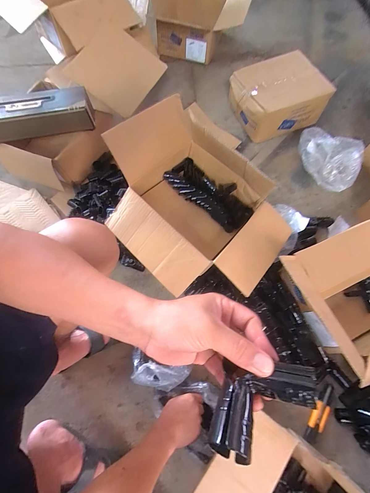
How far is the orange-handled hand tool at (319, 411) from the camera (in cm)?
57.9
